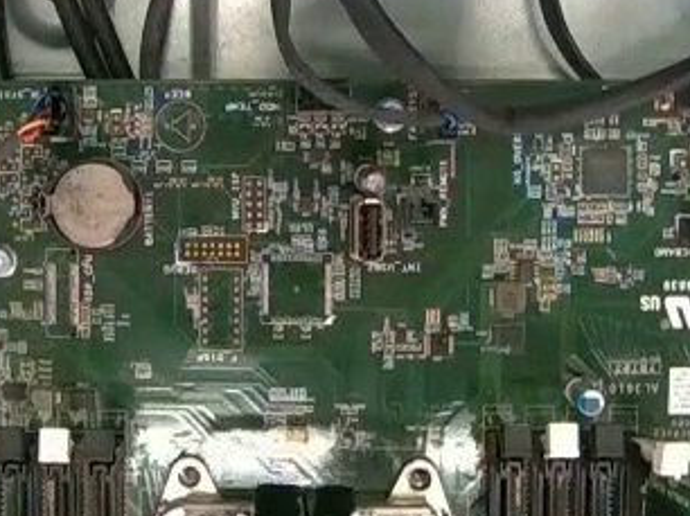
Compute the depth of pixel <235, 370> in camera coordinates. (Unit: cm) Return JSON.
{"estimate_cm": 21.9}
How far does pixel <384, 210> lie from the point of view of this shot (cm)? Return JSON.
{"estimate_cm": 21.5}
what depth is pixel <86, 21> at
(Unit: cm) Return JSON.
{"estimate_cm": 21.8}
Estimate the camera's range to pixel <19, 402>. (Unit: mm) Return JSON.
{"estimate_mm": 215}
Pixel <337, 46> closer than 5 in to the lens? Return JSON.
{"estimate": false}
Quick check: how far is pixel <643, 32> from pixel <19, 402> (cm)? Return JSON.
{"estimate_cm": 18.1}
